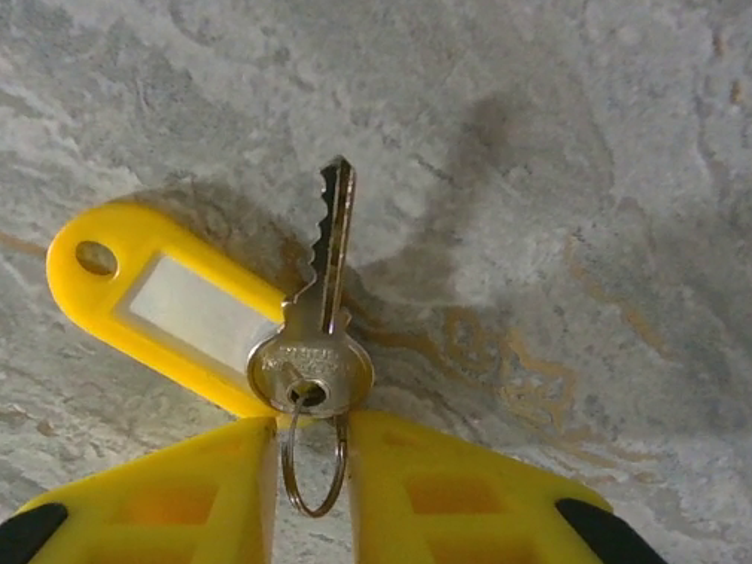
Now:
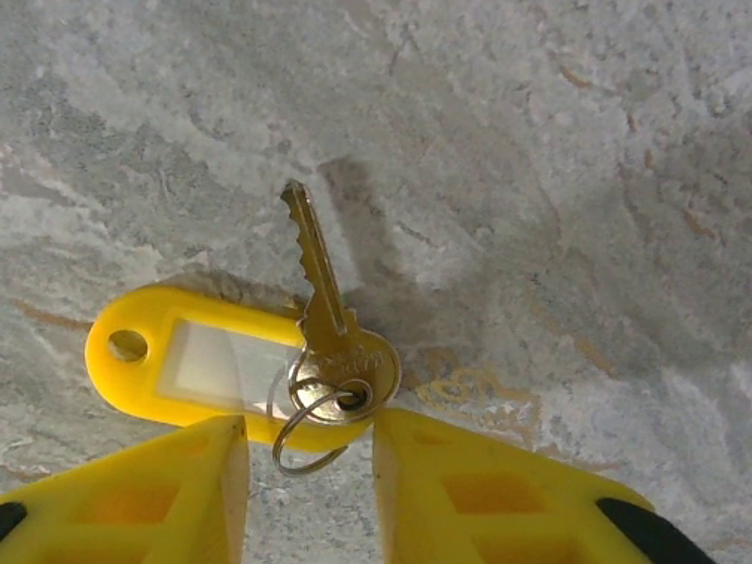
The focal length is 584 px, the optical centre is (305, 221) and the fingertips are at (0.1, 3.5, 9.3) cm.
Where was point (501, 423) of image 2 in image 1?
[525, 398]
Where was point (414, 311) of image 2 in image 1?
[431, 263]
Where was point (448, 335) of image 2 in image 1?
[470, 293]
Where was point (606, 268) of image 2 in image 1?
[668, 226]
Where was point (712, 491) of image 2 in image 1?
out of view
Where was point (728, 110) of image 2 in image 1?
out of view
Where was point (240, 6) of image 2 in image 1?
out of view
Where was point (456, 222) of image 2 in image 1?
[486, 159]
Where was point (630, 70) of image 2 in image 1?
out of view
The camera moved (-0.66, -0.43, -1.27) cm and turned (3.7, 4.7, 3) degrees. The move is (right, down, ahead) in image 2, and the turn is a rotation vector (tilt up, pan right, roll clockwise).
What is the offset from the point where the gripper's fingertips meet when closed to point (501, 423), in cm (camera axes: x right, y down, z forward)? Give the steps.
In image 1: (525, 398)
Lens distortion: small
Without the rotation = (525, 398) rotated by (-3.7, -4.7, -3) degrees = (486, 424)
Parallax in x = 486 - 501 = -15 px
Pixels from centre = 486 - 305 = 181 px
Depth = (focal length * move right - pixels from centre * move ahead) / parallax = (584 * (-0.66) - 181 * (-1.27)) / (-15) = (-385.44 - (-229.87)) / (-15) = -155.57 / (-15) = 10.4 cm
Right of the camera = (x - centre x) * depth / focal length = (501 - 305) * 10.4 / 584 = 3.5 cm
Down from the camera = (y - centre y) * depth / focal length = (423 - 221) * 10.4 / 584 = 3.6 cm
Offset = (right, down, depth) - fingertips = (3.5, 3.6, 10.4) - (0.1, 3.5, 9.3) = (3.4, 0.1, 1.1) cm
Between the fingers? maybe
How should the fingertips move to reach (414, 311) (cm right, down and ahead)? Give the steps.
In image 1: (431, 263)
Lens distortion: small
Without the rotation = (431, 263) rotated by (-3.7, -4.7, -3) degrees = (385, 295)
Parallax in x = 385 - 414 = -29 px
Pixels from centre = 385 - 305 = 80 px
Depth = (focal length * move right - pixels from centre * move ahead) / parallax = (584 * (-0.66) - 80 * (-1.27)) / (-29) = (-385.44 - (-101.6)) / (-29) = -283.84 / (-29) = 9.8 cm
Right of the camera = (x - centre x) * depth / focal length = (414 - 305) * 9.8 / 584 = 1.8 cm
Down from the camera = (y - centre y) * depth / focal length = (311 - 221) * 9.8 / 584 = 1.5 cm
Offset = (right, down, depth) - fingertips = (1.8, 1.5, 9.8) - (0.1, 3.5, 9.3) = (1.7, -2.0, 0.5) cm
Between the fingers? maybe
